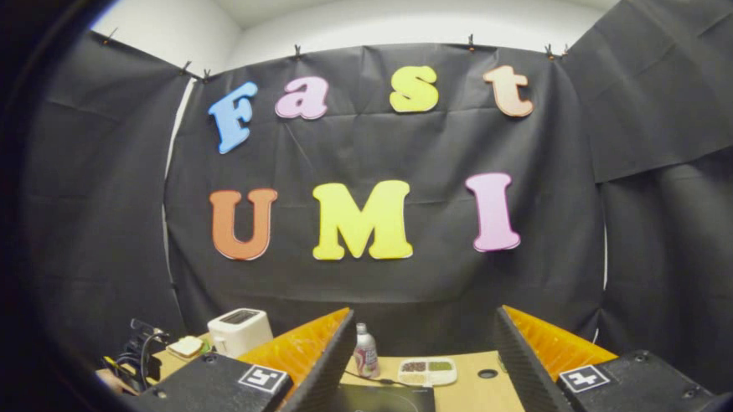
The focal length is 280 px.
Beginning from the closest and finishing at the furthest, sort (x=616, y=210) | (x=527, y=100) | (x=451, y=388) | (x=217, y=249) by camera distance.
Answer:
(x=451, y=388), (x=616, y=210), (x=527, y=100), (x=217, y=249)

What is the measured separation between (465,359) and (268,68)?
166.4cm

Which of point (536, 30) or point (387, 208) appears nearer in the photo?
point (387, 208)

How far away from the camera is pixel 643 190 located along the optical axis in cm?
49.6

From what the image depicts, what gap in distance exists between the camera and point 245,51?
154.7 centimetres

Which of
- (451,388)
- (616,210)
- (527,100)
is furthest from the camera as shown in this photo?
(527,100)

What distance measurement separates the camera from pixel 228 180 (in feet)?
3.577

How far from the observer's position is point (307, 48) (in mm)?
1258

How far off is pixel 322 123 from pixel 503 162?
2.455 ft

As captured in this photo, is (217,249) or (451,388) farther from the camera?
(217,249)

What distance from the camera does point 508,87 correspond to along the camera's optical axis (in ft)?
3.070

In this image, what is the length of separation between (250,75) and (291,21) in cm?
87.9

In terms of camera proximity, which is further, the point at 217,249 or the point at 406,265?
the point at 217,249

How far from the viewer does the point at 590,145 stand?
775 millimetres

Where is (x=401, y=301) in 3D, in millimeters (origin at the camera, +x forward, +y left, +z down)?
(896, -112, 380)

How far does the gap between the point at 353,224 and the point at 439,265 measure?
343mm

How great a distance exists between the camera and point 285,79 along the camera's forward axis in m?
1.151

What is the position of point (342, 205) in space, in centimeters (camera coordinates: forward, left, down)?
(99.5, 9.0, -0.2)

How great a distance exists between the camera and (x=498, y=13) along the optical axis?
3.891 ft

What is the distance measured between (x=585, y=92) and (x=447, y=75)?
612 millimetres

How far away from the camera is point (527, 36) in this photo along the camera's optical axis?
108.5cm

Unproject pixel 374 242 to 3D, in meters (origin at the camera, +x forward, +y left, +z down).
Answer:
(0.958, -0.028, 0.147)

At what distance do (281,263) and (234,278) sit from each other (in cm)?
25.8
